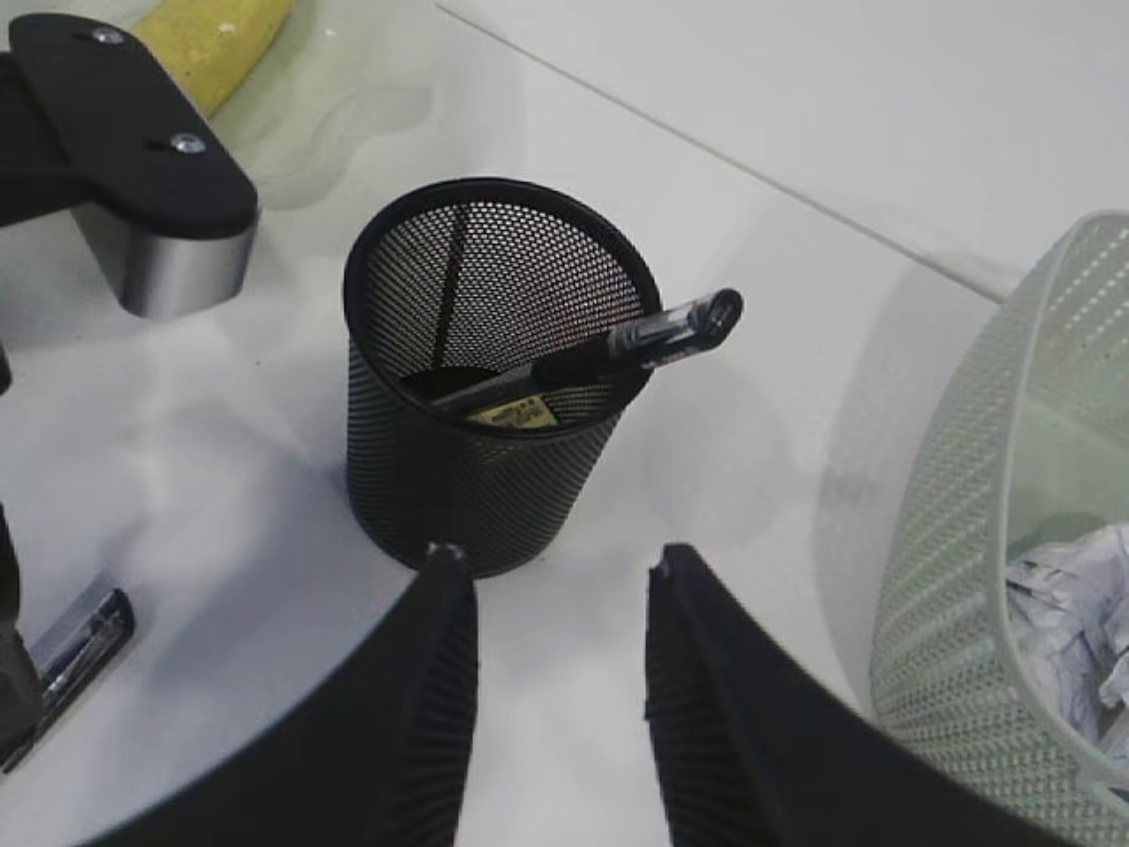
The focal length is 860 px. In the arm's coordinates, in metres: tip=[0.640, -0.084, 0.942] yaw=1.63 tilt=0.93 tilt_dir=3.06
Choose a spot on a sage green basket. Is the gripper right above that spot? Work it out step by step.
Sage green basket: pixel (988, 584)
Where the gripper would land: (455, 728)
Error right in the picture ~ 0.128 m
Error up in the picture ~ 0.024 m
Picture right, in the arm's axes = (cos(yaw), sin(yaw)) = (cos(1.63), sin(1.63)) = (-0.059, 0.998)
Picture up, in the arm's axes = (-sin(yaw), cos(yaw)) = (-0.998, -0.059)
Move = error right * picture right + error up * picture up = 0.128 * (-0.059, 0.998) + 0.024 * (-0.998, -0.059) = (-0.032, 0.126) m
New position = tip + move = (0.640, -0.084) + (-0.032, 0.126) = (0.608, 0.042) m
Length of the move = sqrt((-0.032)**2 + 0.126**2) = 0.130 m
Lined up (within 0.02 m)? 0.130 >= 0.02, so no
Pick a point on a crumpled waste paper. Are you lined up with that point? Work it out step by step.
Crumpled waste paper: pixel (1076, 609)
Where the gripper would land: (455, 728)
Error right in the picture ~ 0.203 m
Error up in the picture ~ 0.035 m
Picture right, in the arm's axes = (cos(yaw), sin(yaw)) = (cos(1.63), sin(1.63)) = (-0.059, 0.998)
Picture up, in the arm's axes = (-sin(yaw), cos(yaw)) = (-0.998, -0.059)
Move = error right * picture right + error up * picture up = 0.203 * (-0.059, 0.998) + 0.035 * (-0.998, -0.059) = (-0.047, 0.201) m
New position = tip + move = (0.640, -0.084) + (-0.047, 0.201) = (0.593, 0.117) m
Length of the move = sqrt((-0.047)**2 + 0.201**2) = 0.206 m
Lined up (within 0.02 m)? 0.206 >= 0.02, so no
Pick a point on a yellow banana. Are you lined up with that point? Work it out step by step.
Yellow banana: pixel (216, 37)
Where the gripper would land: (455, 728)
Error right in the picture ~ -0.106 m
Error up in the picture ~ 0.257 m
Picture right, in the arm's axes = (cos(yaw), sin(yaw)) = (cos(1.63), sin(1.63)) = (-0.059, 0.998)
Picture up, in the arm's axes = (-sin(yaw), cos(yaw)) = (-0.998, -0.059)
Move = error right * picture right + error up * picture up = -0.106 * (-0.059, 0.998) + 0.257 * (-0.998, -0.059) = (-0.250, -0.121) m
New position = tip + move = (0.640, -0.084) + (-0.250, -0.121) = (0.390, -0.205) m
Length of the move = sqrt((-0.250)**2 + (-0.121)**2) = 0.278 m
Lined up (within 0.02 m)? 0.278 >= 0.02, so no
